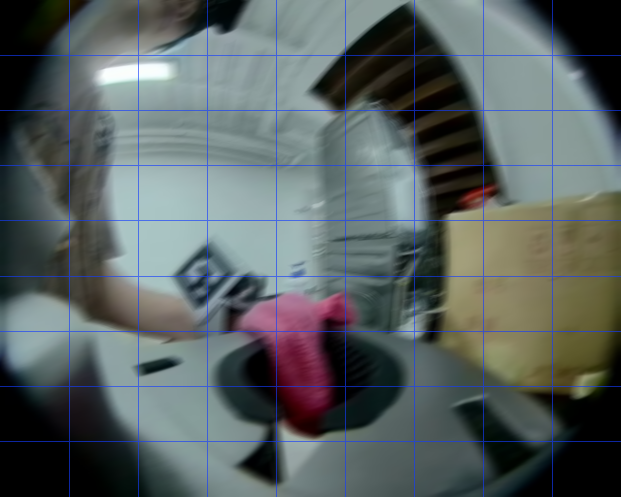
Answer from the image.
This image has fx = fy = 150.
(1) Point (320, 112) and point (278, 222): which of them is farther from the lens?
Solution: point (278, 222)
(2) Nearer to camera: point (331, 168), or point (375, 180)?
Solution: point (375, 180)
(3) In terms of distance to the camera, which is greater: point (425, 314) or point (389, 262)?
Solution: point (389, 262)
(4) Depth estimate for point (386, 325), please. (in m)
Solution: about 0.56 metres
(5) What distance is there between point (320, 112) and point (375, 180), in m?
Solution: about 1.39 metres
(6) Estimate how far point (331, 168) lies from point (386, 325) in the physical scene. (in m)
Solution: about 0.91 metres
